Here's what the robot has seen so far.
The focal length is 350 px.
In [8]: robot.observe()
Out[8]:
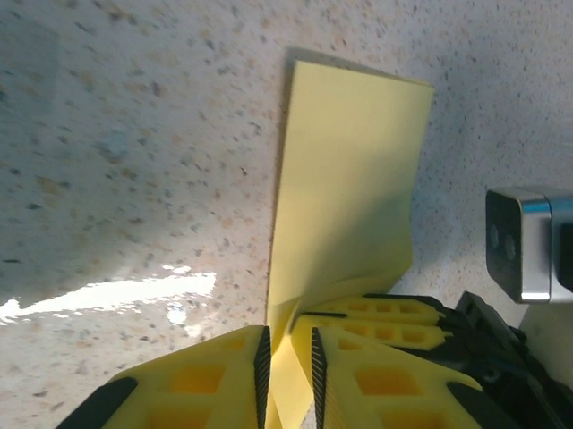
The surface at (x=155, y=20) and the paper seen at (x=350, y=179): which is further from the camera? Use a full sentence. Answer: Of the surface at (x=155, y=20) and the paper seen at (x=350, y=179), the more distant from the viewpoint is the paper seen at (x=350, y=179).
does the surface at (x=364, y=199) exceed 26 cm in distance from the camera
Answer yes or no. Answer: no
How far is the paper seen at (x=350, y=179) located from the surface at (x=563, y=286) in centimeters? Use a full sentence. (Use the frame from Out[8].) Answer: The distance of the paper seen at (x=350, y=179) from the surface at (x=563, y=286) is about 8.9 cm.
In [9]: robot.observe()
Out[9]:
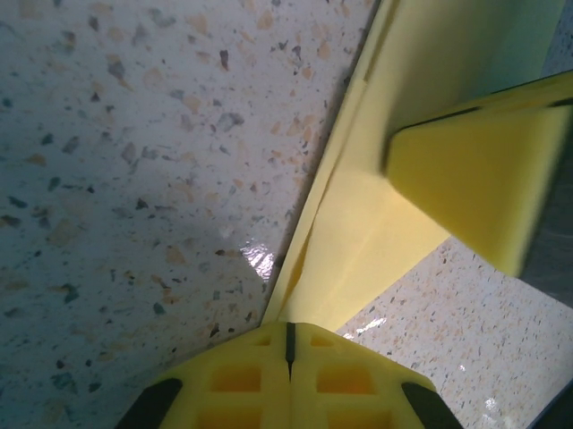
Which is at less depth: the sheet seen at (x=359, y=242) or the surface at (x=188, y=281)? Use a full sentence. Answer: Looking at the sheet seen at (x=359, y=242) and the surface at (x=188, y=281), what sits nearer the lens is the surface at (x=188, y=281).
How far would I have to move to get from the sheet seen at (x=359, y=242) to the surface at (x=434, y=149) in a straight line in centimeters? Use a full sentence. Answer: In the real scene, the sheet seen at (x=359, y=242) and the surface at (x=434, y=149) are separated by 3.4 cm, point to point.
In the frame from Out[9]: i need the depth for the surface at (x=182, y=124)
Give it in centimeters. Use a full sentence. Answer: Along the camera's viewing axis, the surface at (x=182, y=124) is 6.7 cm out.
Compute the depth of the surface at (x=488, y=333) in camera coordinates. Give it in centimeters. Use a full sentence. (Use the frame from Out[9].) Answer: The range from the camera to the surface at (x=488, y=333) is 17.5 cm.
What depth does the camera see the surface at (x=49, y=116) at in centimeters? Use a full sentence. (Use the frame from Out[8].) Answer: Looking through the camera, the surface at (x=49, y=116) is about 8.4 cm away.
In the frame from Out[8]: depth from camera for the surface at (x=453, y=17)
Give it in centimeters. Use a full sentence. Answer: The range from the camera to the surface at (x=453, y=17) is 17.1 cm.
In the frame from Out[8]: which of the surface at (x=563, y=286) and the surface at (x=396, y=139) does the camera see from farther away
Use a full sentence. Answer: Of the surface at (x=563, y=286) and the surface at (x=396, y=139), the one farther from the camera is the surface at (x=396, y=139).
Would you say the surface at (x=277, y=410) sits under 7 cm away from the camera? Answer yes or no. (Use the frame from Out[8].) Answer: no
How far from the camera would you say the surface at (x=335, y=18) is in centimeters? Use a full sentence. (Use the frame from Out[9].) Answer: From the lens, the surface at (x=335, y=18) is about 8.1 cm away.
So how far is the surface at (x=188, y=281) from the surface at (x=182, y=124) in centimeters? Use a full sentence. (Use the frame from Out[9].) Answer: A string stretched from the surface at (x=188, y=281) to the surface at (x=182, y=124) would measure 3.3 cm.
